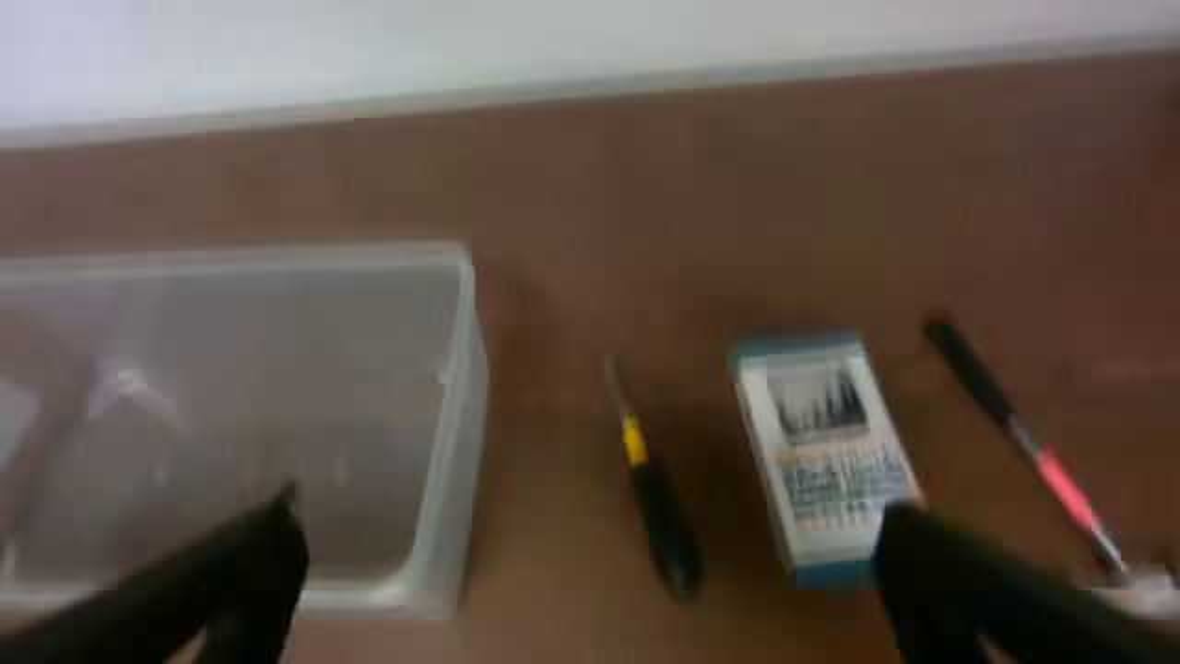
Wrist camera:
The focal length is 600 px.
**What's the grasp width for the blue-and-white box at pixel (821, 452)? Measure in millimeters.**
77 millimeters

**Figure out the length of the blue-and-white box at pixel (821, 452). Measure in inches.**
5.6 inches

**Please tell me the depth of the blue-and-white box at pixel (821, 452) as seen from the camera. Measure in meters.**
0.324 meters

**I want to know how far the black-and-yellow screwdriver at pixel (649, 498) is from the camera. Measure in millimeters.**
334 millimeters

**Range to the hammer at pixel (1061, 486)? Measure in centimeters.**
32.5 centimeters

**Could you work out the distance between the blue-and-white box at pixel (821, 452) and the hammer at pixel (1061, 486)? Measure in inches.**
5.3 inches

